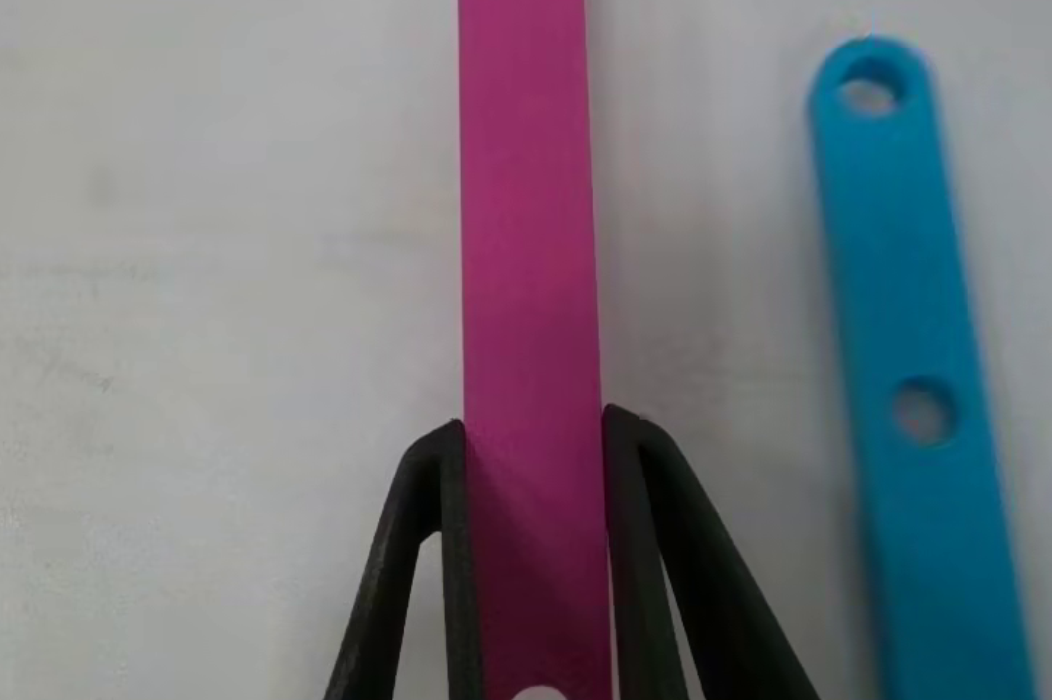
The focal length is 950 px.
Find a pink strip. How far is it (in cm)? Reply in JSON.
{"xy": [528, 196], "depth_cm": 13.0}
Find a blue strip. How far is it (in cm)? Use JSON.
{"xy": [948, 603], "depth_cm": 12.5}
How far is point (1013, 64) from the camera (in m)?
0.152
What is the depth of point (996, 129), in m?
0.150
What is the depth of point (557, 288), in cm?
12.7
